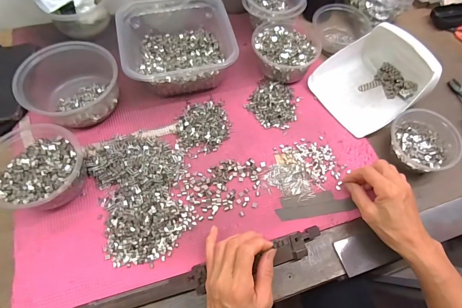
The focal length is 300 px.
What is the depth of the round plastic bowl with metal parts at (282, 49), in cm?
52.8
